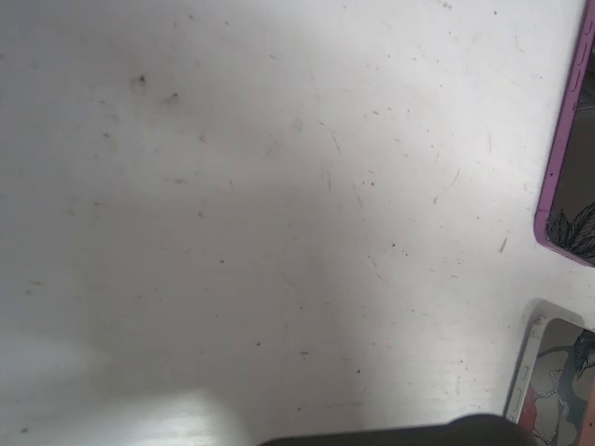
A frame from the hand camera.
Q1. Pixel (114,317) is less than 6 centimetres from camera, true? (Y/N)
A1. N

Q2. Is a white-edged phone visible? (Y/N)
A2. Y

